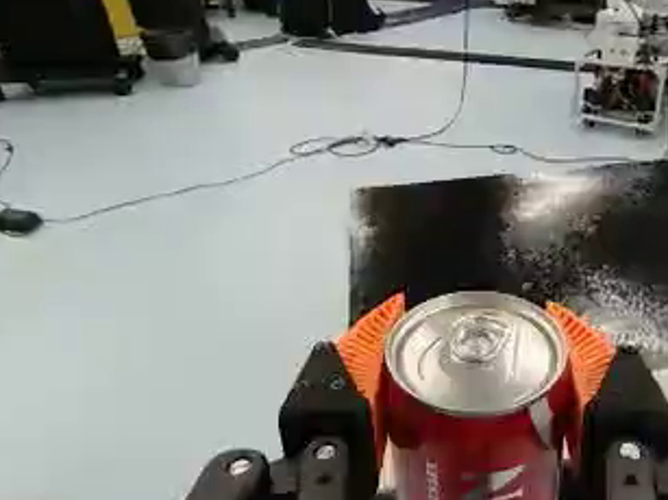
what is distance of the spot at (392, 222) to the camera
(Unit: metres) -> 0.56 m
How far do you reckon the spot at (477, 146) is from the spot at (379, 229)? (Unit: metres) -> 2.33 m
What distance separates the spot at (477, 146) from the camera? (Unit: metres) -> 2.71 m
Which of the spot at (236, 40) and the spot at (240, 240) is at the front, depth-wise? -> the spot at (240, 240)
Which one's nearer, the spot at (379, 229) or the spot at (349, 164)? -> the spot at (379, 229)
